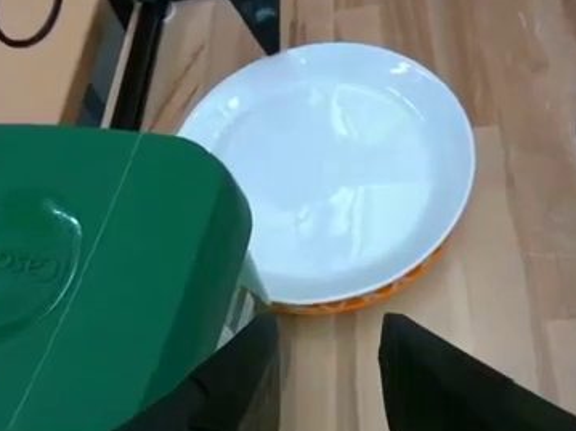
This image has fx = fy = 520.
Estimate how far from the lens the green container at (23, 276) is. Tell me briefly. Depth: 18.8 centimetres.
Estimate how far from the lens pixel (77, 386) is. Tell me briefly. Depth: 15.9 centimetres.
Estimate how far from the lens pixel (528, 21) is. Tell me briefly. Depth: 47.9 centimetres.
